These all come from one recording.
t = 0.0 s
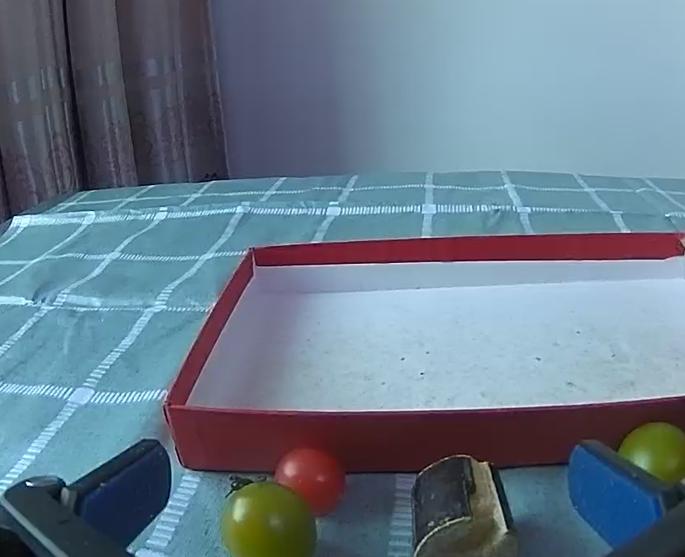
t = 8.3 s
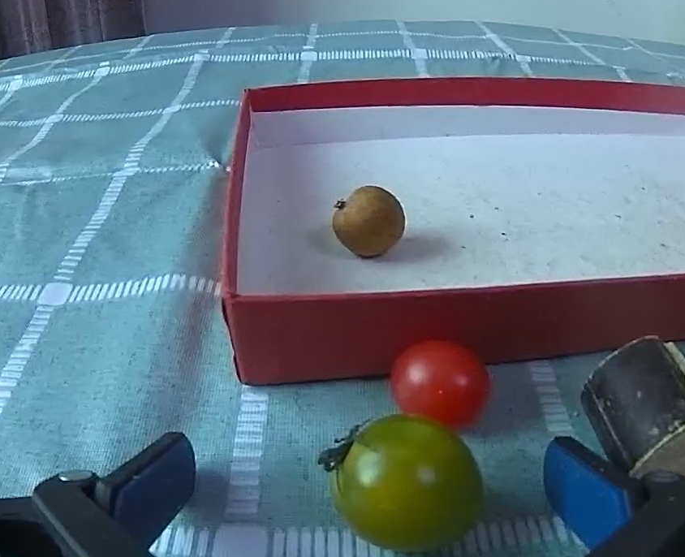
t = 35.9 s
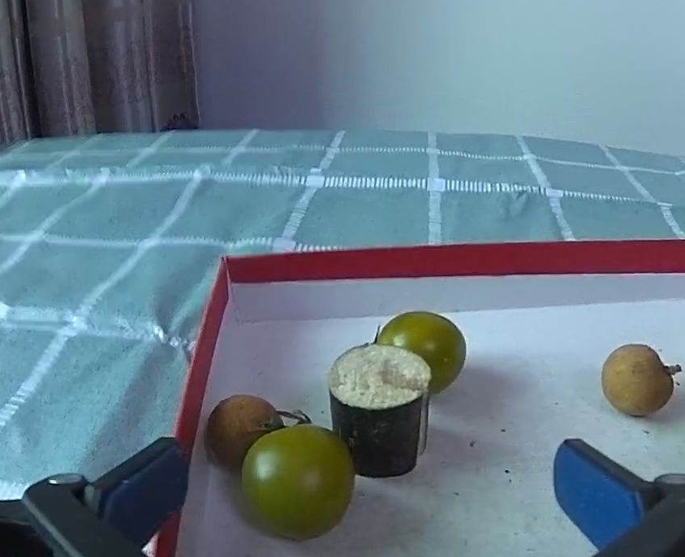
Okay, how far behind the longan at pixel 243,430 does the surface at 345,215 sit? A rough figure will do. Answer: 212 mm
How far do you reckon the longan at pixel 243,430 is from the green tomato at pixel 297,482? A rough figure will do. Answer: 31 mm
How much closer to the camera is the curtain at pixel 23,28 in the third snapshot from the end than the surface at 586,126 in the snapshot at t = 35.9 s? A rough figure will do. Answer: 188 mm
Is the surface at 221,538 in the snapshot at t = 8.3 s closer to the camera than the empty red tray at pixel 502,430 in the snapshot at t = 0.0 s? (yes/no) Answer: yes
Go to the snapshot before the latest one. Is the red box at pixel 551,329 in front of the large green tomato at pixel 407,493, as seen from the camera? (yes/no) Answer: no
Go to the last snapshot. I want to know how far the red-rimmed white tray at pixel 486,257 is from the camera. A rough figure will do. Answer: 286 mm
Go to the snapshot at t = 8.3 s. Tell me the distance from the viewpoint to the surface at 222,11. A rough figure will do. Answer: 1183 mm
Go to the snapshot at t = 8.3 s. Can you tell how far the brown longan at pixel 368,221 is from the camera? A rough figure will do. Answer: 223 mm
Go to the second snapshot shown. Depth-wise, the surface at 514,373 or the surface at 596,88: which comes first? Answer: the surface at 514,373
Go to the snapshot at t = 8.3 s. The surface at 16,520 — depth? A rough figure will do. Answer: 84 mm
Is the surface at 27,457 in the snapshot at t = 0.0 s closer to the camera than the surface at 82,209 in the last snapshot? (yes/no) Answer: yes
